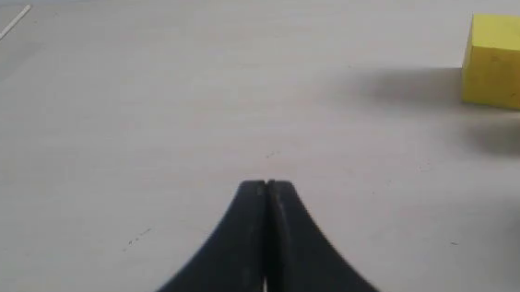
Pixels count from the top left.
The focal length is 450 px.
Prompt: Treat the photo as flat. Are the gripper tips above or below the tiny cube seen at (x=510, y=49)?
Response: The gripper tips appear below the tiny cube seen at (x=510, y=49) in the photo.

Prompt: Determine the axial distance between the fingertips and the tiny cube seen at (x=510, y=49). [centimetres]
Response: Estimated 25.6cm.

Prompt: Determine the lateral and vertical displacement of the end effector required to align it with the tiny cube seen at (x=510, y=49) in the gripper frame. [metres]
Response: Move 0.195m right and 0.024m down.

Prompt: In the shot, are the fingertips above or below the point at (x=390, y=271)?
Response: In the shot, the fingertips are above the point at (x=390, y=271).

